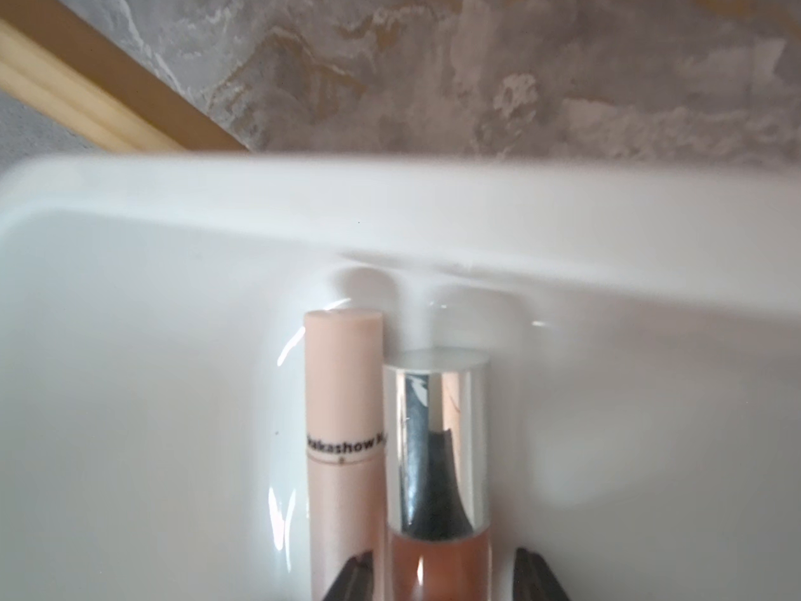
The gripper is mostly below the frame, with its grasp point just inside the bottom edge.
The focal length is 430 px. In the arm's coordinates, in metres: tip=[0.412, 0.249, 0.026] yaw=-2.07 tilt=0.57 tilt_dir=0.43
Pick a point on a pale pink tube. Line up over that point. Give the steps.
Pale pink tube: at (340, 437)
Where the gripper would land: (488, 558)
Error right in the picture ≈ -0.028 m
Error up in the picture ≈ 0.030 m
Picture right, in the arm's axes = (cos(yaw), sin(yaw)) = (cos(-2.07), sin(-2.07)) = (-0.479, -0.878)
Picture up, in the arm's axes = (-sin(yaw), cos(yaw)) = (0.878, -0.479)
Move = error right × picture right + error up × picture up = -0.028 × (-0.479, -0.878) + 0.030 × (0.878, -0.479) = (0.040, 0.010) m
Goal = tip + move = (0.412, 0.249) + (0.040, 0.010) = (0.452, 0.259) m
Distance to move = √(0.040² + 0.010²) = 0.041 m
Lined up already (within 0.02 m)? 0.041 ≥ 0.02, so no
